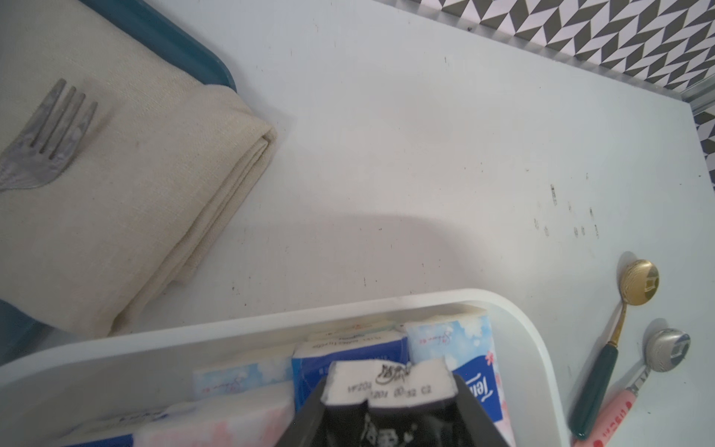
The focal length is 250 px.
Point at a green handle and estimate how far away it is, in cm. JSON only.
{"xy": [594, 393], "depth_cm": 22.2}
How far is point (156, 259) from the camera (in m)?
0.13
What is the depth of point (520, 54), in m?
0.29
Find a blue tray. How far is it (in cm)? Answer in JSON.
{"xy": [162, 34], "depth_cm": 17.3}
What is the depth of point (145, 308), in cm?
14.4
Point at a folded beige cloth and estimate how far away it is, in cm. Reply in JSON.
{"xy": [134, 194], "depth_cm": 13.8}
